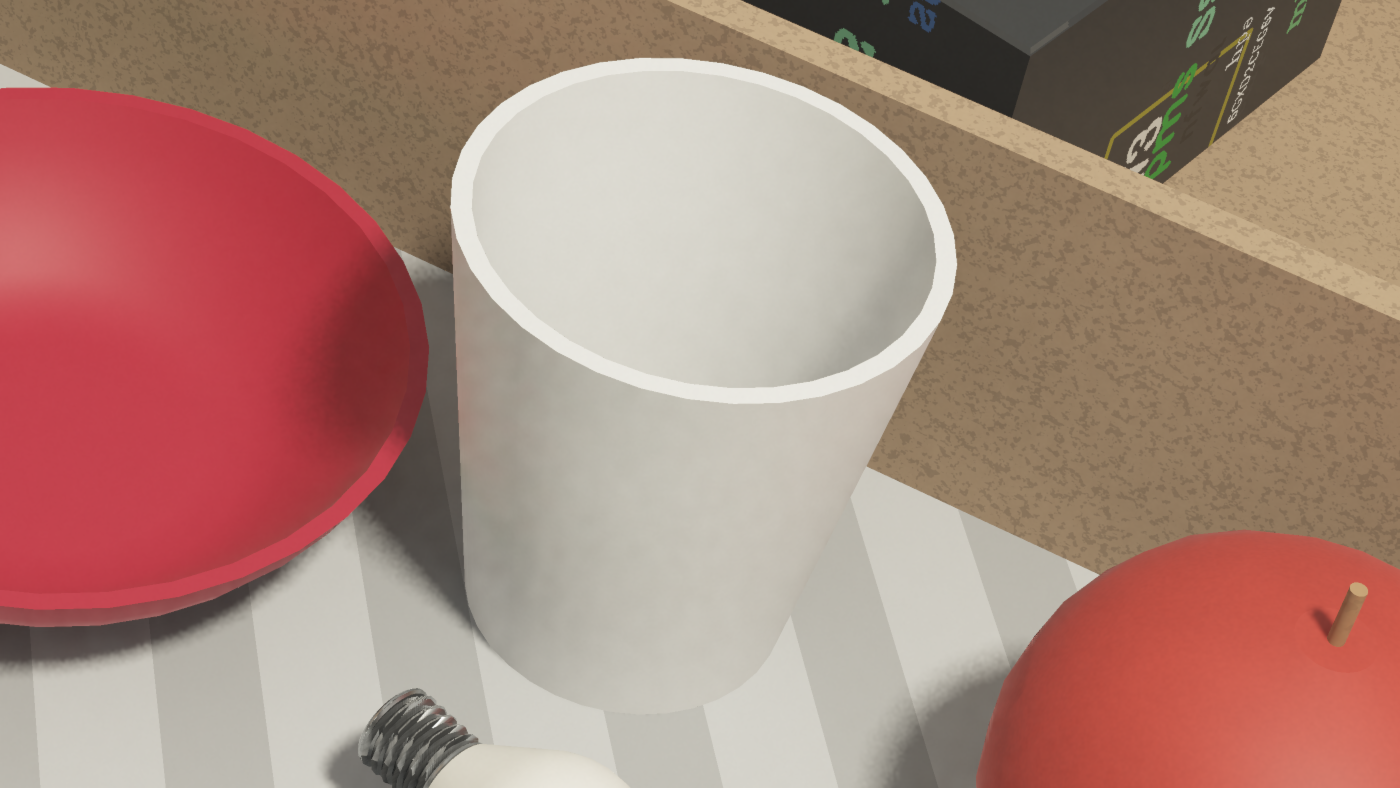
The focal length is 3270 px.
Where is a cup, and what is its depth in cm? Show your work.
Location: (689, 279)
Endpoints: (491, 646), (780, 79)
Span in the image = sqrt((780 - 491)^2 + (646 - 79)^2) = 636 px
Actual span: about 9.9 cm
Distance from the camera = focal length * actual span / span in the image = 3270 * 9.9 / 636 = 50.9 cm
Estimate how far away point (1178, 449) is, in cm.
52.1
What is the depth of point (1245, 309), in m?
0.499
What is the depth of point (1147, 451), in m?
0.524
